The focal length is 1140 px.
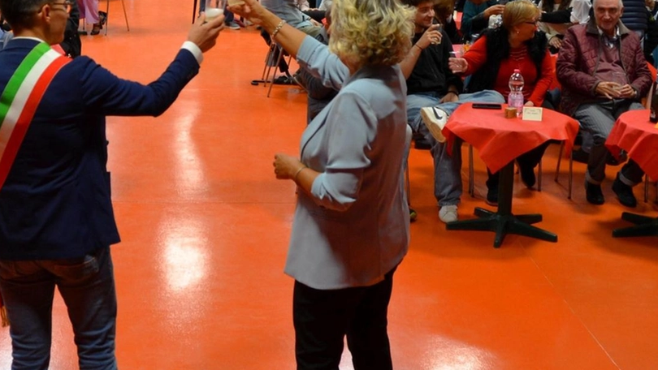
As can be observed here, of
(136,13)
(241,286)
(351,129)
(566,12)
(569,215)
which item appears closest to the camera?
(351,129)

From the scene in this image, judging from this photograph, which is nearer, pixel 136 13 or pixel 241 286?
pixel 241 286

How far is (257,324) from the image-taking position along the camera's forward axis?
15.4ft

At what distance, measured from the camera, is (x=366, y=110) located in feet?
9.65

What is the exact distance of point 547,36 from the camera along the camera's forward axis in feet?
23.5

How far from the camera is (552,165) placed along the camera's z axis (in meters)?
7.32

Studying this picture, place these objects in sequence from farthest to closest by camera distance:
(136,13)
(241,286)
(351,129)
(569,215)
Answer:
(136,13) → (569,215) → (241,286) → (351,129)

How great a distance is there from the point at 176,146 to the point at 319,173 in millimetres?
4714

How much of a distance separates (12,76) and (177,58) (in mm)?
480

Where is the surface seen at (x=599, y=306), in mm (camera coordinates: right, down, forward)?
(1154, 518, 4992)

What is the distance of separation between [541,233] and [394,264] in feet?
9.27

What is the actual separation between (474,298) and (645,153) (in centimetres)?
131

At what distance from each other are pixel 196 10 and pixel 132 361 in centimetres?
1019

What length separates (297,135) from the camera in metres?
8.04

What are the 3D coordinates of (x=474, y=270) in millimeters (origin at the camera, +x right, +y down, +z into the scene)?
(673, 398, 5391)

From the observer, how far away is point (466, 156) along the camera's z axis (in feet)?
25.1

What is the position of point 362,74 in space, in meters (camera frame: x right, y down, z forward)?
(0.09, -0.29, 3.02)

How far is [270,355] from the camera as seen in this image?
438 cm

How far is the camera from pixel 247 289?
16.7 ft

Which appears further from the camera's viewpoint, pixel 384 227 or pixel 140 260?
pixel 140 260

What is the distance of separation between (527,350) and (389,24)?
1.96 metres

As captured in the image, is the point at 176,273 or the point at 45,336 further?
the point at 176,273

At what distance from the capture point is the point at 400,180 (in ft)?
10.2
